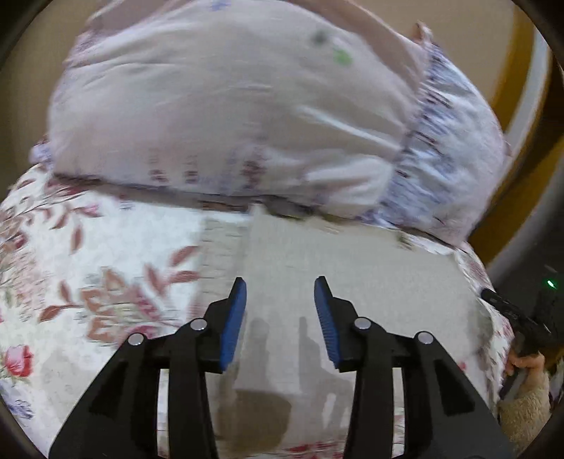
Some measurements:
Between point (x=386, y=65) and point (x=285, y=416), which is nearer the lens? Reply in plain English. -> Between point (x=285, y=416) and point (x=386, y=65), the one that comes first in depth is point (x=285, y=416).
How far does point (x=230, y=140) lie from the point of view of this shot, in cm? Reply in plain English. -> Point (x=230, y=140) sits 18.9 centimetres from the camera.
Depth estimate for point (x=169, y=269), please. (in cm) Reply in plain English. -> The distance between the lens and point (x=169, y=269) is 17.4 centimetres.
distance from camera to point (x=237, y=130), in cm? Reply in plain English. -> The photo places point (x=237, y=130) at a depth of 18.3 centimetres.
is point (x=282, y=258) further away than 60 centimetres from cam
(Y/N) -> N
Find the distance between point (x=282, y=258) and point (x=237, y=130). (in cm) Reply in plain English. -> The real-world distance between point (x=282, y=258) and point (x=237, y=130) is approximately 13.4 centimetres.
